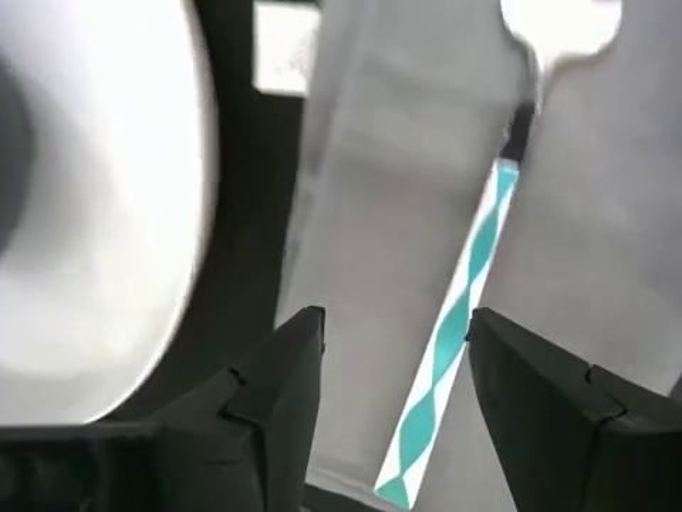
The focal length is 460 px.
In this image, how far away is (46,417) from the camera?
0.644 feet

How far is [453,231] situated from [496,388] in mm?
65

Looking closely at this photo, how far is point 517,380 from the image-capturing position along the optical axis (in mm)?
77

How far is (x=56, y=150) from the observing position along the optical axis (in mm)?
176

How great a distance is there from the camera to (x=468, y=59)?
0.123m

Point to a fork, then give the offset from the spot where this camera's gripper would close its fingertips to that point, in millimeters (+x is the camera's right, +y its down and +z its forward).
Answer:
[469,285], offset (25, -10, 36)

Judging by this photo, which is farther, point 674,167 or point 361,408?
point 361,408

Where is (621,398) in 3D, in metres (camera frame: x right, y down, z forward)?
(0.038, 0.019, 0.061)

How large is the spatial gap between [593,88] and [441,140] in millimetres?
41

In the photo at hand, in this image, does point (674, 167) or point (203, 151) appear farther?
point (203, 151)

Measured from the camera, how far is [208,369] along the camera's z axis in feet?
0.614

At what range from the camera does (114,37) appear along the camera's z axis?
158 mm

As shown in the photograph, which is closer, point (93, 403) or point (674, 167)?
point (674, 167)

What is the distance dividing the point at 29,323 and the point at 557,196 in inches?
8.52

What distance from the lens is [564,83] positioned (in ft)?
0.386

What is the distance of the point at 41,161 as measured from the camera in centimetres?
17.8

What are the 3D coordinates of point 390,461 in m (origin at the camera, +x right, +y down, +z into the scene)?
(0.018, 0.076, 0.170)

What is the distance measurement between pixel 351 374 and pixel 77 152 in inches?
5.09
